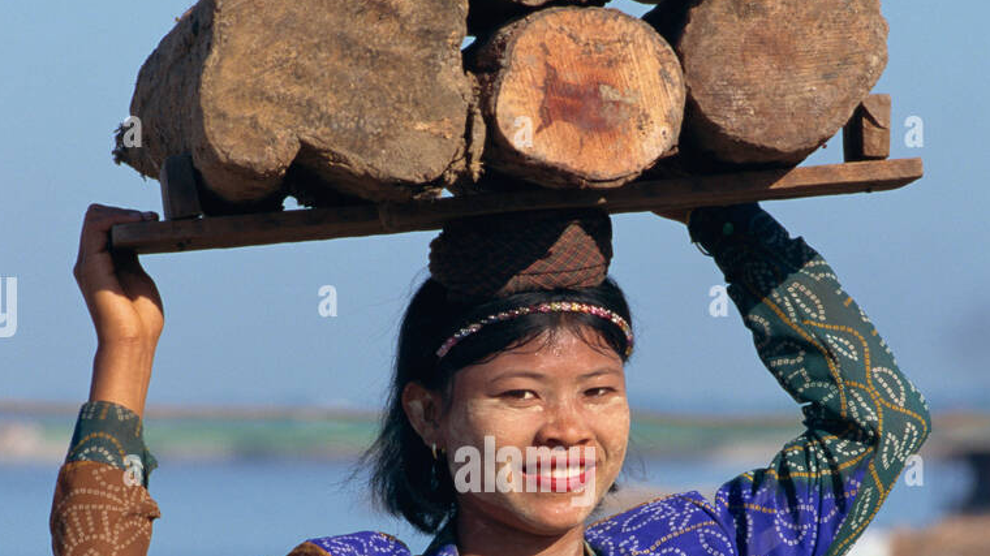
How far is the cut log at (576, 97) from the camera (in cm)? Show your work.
Opposite edges: (479, 97), (686, 97)
True span ≈ 27.5 cm
Span in pixels = 686 − 479 = 207 px
Focal length ≈ 1890 px
Distance = focal length × true span ÷ span in pixels = 1890 × 27.5 ÷ 207 = 251.1 cm
